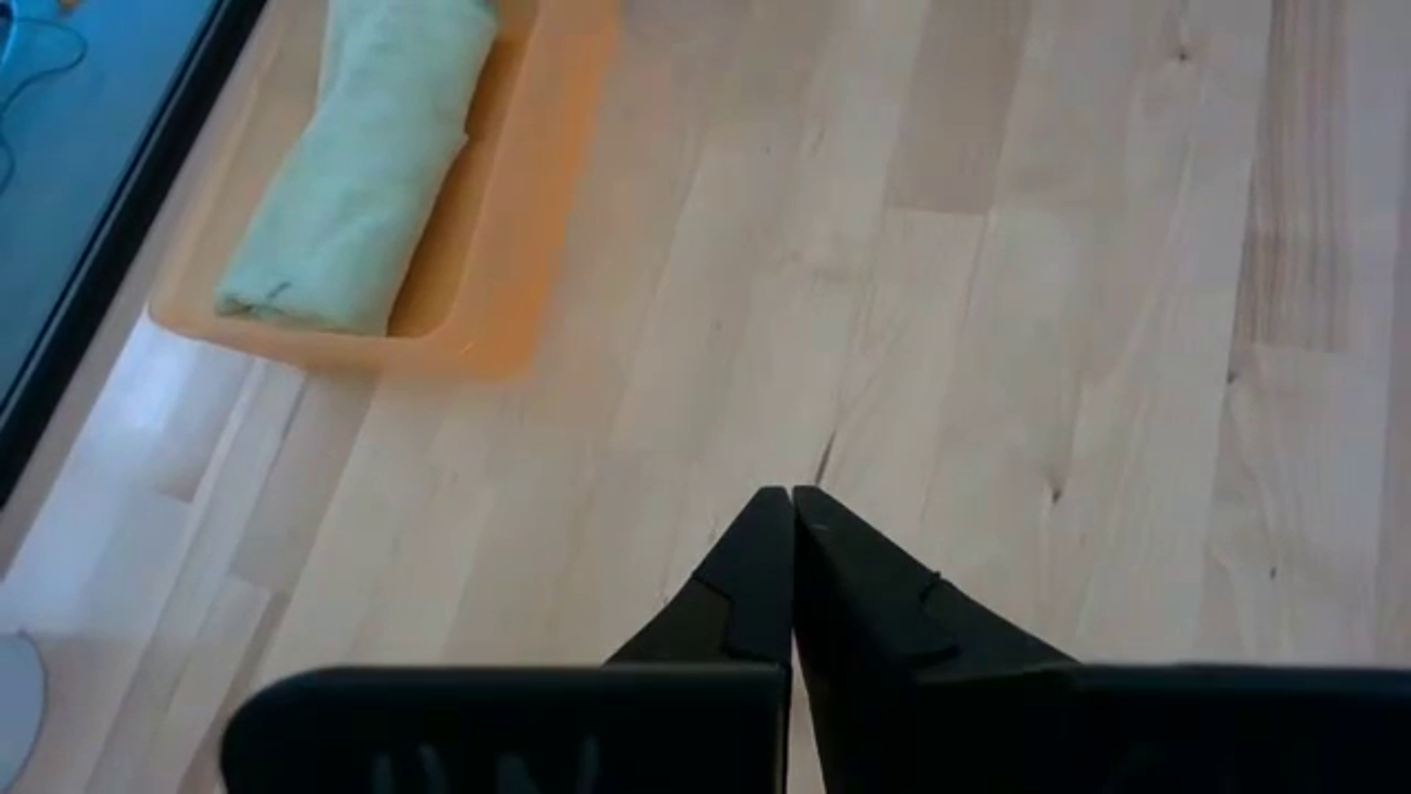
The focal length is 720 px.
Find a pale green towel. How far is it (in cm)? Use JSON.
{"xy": [316, 274], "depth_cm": 34.7}
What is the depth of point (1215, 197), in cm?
28.1
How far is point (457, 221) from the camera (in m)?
0.389
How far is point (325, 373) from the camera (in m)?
0.391
